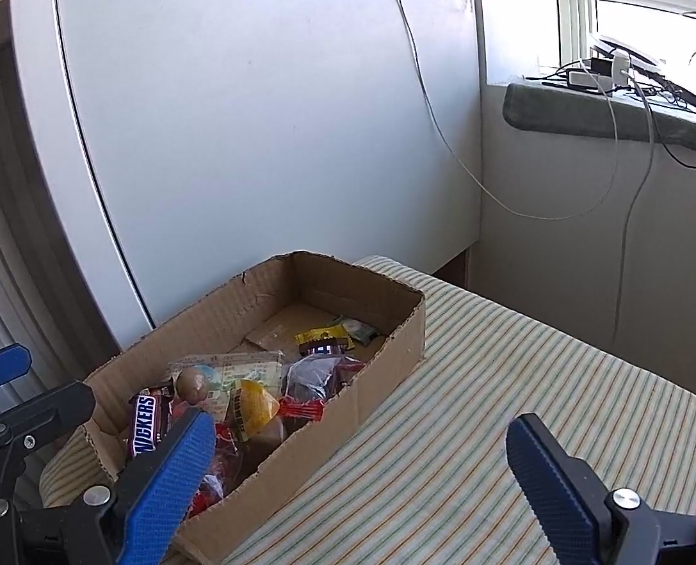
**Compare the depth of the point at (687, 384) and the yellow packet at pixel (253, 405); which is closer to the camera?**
the yellow packet at pixel (253, 405)

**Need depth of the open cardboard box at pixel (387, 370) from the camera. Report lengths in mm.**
276 millimeters

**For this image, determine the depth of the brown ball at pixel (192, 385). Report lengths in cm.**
26 centimeters

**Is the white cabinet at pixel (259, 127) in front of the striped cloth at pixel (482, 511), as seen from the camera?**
no

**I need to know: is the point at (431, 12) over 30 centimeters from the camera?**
yes

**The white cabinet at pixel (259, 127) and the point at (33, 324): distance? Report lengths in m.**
0.35 meters

